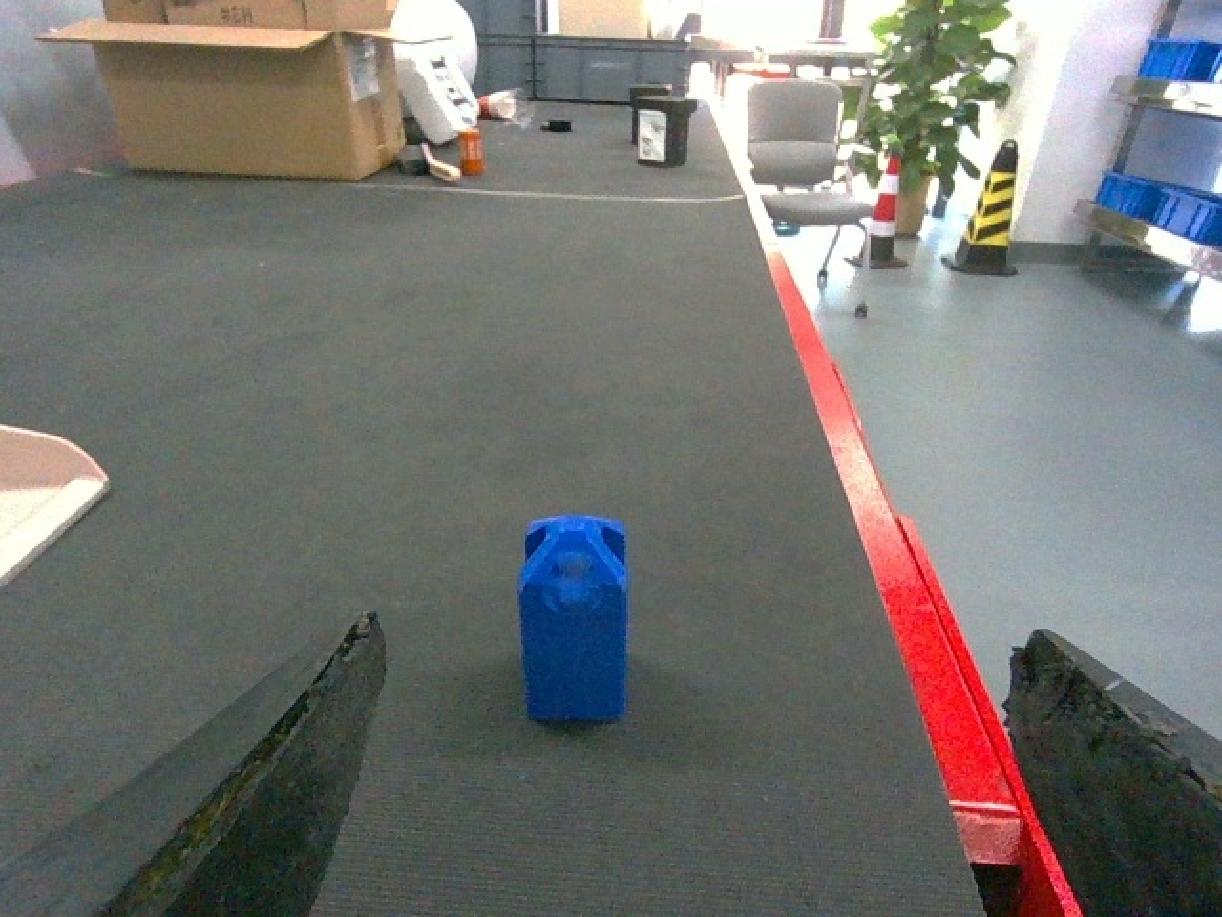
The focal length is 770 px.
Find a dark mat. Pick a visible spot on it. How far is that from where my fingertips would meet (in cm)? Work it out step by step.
Where the fingertips would meet: pixel (691, 646), depth ≈ 10.1 cm
Dark mat: pixel (382, 381), depth ≈ 68.3 cm
Ahead = object depth - fingertip depth = 68.3 - 10.1 = 58.2 cm
Right of the fingertips ≈ -22.4 cm
Down from the fingertips ≈ -10.5 cm
Total distance = √(ahead² + right² + down²) = √(58.2² + (-22.4)² + (-10.5)²) = 63.2 cm
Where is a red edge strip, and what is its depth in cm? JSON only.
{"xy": [860, 514], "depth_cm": 51.2}
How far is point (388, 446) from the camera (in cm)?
58.0
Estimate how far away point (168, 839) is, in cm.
6.4
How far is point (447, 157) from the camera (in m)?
1.689
